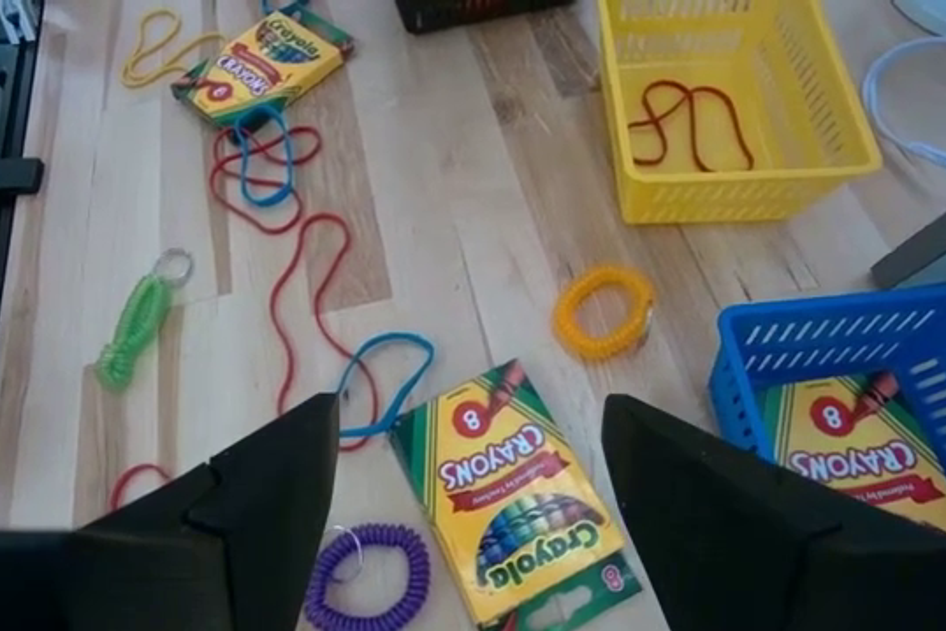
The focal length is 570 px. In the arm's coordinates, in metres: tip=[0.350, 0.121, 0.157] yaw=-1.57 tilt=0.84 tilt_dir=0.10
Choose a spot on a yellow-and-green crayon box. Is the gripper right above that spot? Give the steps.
Yellow-and-green crayon box: pixel (524, 526)
Going straight down, the gripper lands at: (480, 527)
Gap right in the image ≈ 0.019 m
Gap up in the image ≈ 0.000 m
Image right, in the arm's axes = (cos(yaw), sin(yaw)) = (cos(-1.57), sin(-1.57)) = (0.001, -1.000)
Image up, in the arm's axes = (-sin(yaw), cos(yaw)) = (1.000, 0.001)
Move = gap right × image right + gap up × image up = 0.019 × (0.001, -1.000) + 0.000 × (1.000, 0.001) = (0.000, -0.019) m
New position = tip + move = (0.350, 0.121) + (0.000, -0.019) = (0.350, 0.102) m
Length of the move = √(0.000² + (-0.019)²) = 0.019 m
Lined up (within 0.02 m)? 0.019 < 0.02, so yes
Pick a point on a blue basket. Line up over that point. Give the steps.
Blue basket: pixel (902, 331)
Going straight down, the gripper lands at: (480, 527)
Gap right in the image ≈ 0.186 m
Gap up in the image ≈ 0.074 m
Image right, in the arm's axes = (cos(yaw), sin(yaw)) = (cos(-1.57), sin(-1.57)) = (0.001, -1.000)
Image up, in the arm's axes = (-sin(yaw), cos(yaw)) = (1.000, 0.001)
Move = gap right × image right + gap up × image up = 0.186 × (0.001, -1.000) + 0.074 × (1.000, 0.001) = (0.074, -0.186) m
New position = tip + move = (0.350, 0.121) + (0.074, -0.186) = (0.424, -0.065) m
Length of the move = √(0.074² + (-0.186)²) = 0.200 m
Lined up already (within 0.02 m)? 0.200 ≥ 0.02, so no
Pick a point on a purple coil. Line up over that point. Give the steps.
Purple coil: pixel (378, 535)
Going straight down, the gripper lands at: (480, 527)
Gap right in the image ≈ -0.046 m
Gap up in the image ≈ -0.002 m
Image right, in the arm's axes = (cos(yaw), sin(yaw)) = (cos(-1.57), sin(-1.57)) = (0.001, -1.000)
Image up, in the arm's axes = (-sin(yaw), cos(yaw)) = (1.000, 0.001)
Move = gap right × image right + gap up × image up = -0.046 × (0.001, -1.000) + (-0.002) × (1.000, 0.001) = (-0.002, 0.046) m
New position = tip + move = (0.350, 0.121) + (-0.002, 0.046) = (0.348, 0.167) m
Length of the move = √((-0.002)² + 0.046²) = 0.046 m
Lined up already (within 0.02 m)? 0.046 ≥ 0.02, so no
